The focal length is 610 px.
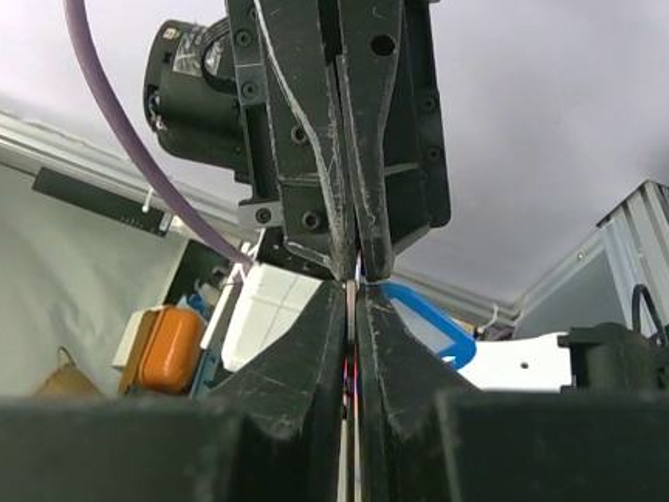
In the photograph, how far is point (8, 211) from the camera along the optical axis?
9.564 feet

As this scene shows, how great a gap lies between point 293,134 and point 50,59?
57.7 cm

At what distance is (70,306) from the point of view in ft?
9.02

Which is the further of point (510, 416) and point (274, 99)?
point (274, 99)

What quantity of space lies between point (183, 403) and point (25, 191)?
11.010ft

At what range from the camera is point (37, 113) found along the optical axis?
0.73 meters

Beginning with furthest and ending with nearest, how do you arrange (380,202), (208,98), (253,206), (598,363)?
(598,363)
(208,98)
(253,206)
(380,202)

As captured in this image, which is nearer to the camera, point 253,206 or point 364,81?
point 364,81

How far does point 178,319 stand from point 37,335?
0.60 m

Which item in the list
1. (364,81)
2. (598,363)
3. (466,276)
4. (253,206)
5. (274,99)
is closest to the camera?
(364,81)

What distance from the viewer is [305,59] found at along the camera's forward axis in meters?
0.18

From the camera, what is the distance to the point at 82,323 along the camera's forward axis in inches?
107.35

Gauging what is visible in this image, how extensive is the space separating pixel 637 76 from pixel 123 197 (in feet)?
2.13

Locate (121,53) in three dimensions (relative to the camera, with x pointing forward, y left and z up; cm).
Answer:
(64.6, 22.6, 21.0)

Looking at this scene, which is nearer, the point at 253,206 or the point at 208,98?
the point at 253,206

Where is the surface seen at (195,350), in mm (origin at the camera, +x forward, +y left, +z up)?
(2565, 569, -409)

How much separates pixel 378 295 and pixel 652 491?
0.10 m

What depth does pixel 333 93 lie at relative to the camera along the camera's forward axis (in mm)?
181

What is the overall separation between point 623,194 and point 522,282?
200 millimetres

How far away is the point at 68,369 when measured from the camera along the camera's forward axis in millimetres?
2331

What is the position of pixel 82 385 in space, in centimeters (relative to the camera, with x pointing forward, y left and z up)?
(231.2, 92.7, -49.3)

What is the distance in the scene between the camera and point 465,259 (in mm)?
835

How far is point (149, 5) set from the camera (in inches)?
23.55
